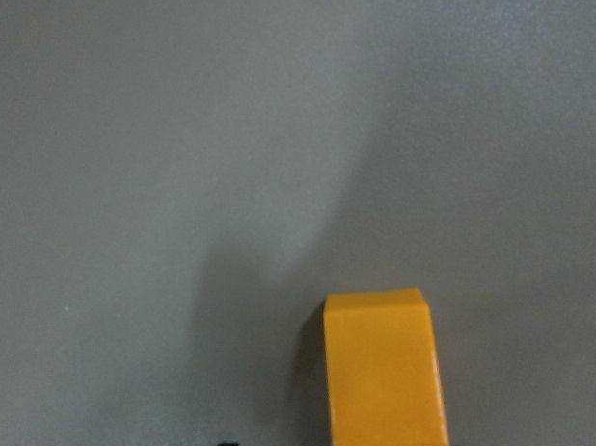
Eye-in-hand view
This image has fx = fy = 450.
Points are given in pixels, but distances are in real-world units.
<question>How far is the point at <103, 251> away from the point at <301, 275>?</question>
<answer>roughly 72 mm</answer>
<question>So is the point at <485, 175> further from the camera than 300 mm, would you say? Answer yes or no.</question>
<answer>no</answer>
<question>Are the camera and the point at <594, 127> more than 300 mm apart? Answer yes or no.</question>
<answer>no</answer>
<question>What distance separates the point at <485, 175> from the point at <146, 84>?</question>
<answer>roughly 118 mm</answer>
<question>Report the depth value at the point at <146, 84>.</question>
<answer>roughly 152 mm</answer>
